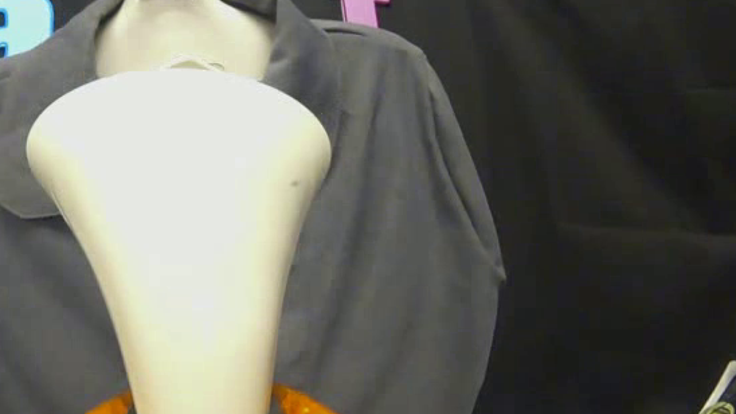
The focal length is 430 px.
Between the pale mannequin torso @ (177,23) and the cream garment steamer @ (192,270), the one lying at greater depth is the pale mannequin torso.
